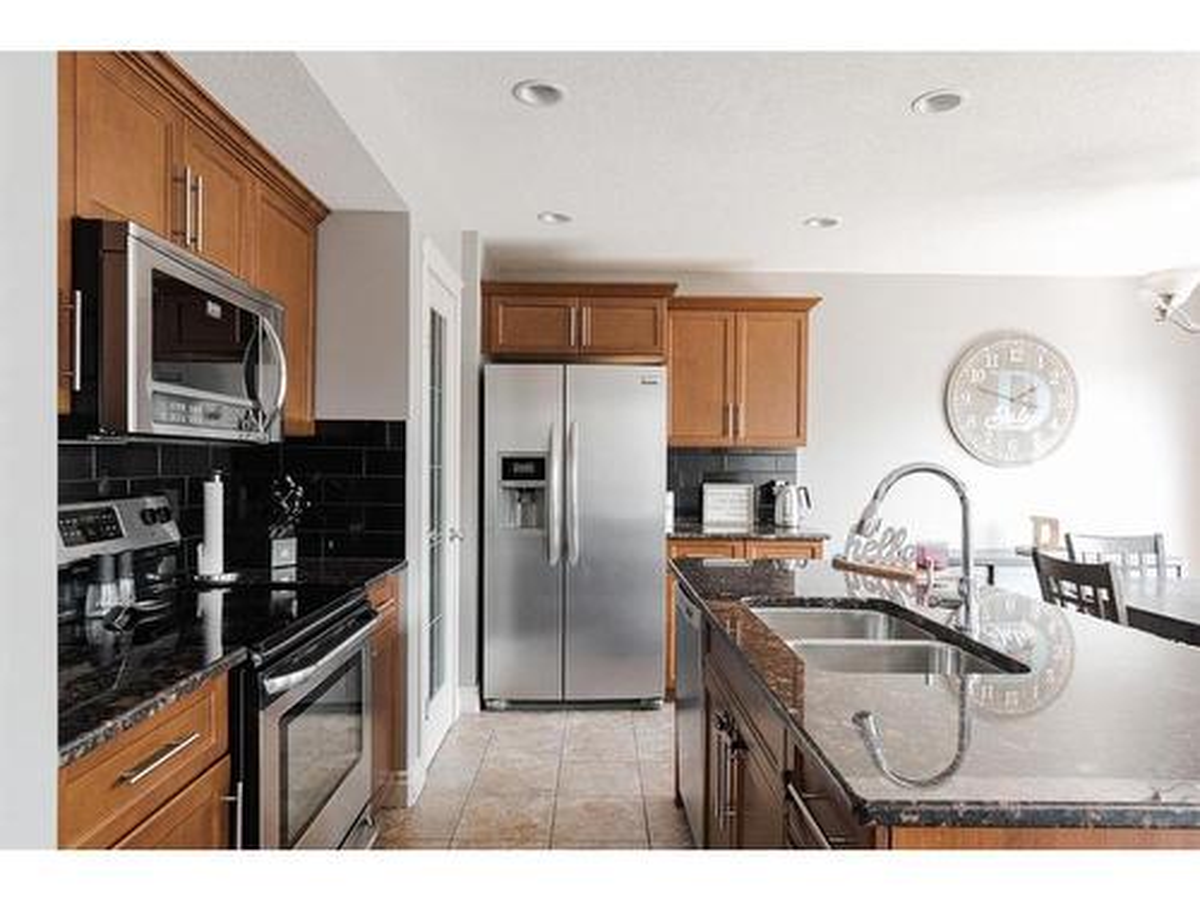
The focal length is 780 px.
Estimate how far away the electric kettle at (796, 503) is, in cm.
456.6
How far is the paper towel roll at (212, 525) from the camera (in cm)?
244.7
